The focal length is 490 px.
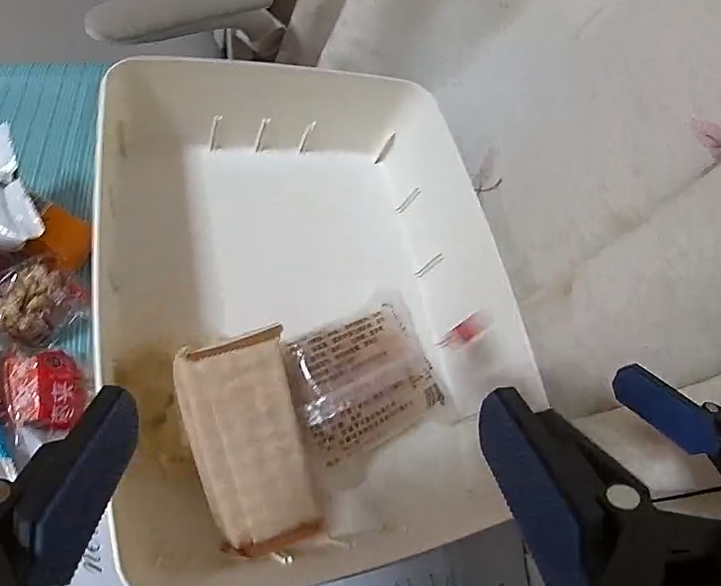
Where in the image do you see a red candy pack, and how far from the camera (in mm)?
[46, 389], 228 mm

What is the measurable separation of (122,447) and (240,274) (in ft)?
0.819

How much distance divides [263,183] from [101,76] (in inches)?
7.17

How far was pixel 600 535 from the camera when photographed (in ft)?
0.230

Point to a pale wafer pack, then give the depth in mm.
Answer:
(247, 433), 256 mm

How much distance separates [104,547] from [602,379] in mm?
313

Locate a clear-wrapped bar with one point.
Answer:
(363,377)

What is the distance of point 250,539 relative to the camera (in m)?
0.247

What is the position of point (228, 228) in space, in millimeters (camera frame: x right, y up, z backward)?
(-96, 47, -351)

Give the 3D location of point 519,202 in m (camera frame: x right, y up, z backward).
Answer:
(0.121, 0.066, -0.355)

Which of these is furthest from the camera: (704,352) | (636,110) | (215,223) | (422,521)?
(215,223)

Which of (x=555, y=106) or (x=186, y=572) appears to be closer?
(x=186, y=572)

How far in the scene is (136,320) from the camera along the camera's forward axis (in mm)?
293

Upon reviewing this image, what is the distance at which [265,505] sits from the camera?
256 mm

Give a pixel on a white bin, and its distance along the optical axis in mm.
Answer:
[307, 105], 360 mm

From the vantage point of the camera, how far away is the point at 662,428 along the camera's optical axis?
0.594 ft

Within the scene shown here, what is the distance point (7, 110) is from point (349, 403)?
35.9cm

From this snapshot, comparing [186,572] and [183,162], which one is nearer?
[186,572]

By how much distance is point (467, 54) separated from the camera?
41.7 centimetres

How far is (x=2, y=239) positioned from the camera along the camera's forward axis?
0.218m

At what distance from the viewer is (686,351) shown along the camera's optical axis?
22.0 cm
